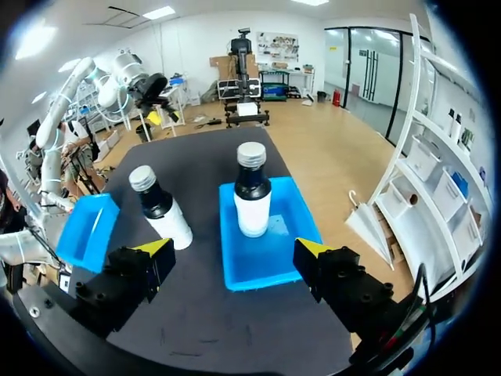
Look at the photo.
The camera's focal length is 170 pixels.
Which direction, right or left as seen by the camera, moves the grey cap located at column 251, row 153 horizontally farther from the bottle located at column 162, row 211?
right

After swapping the positions of the grey cap located at column 251, row 153 and the bottle located at column 162, row 211 in an editor, which side of the bottle located at column 162, row 211 is the grey cap located at column 251, row 153 on, left or right?
left

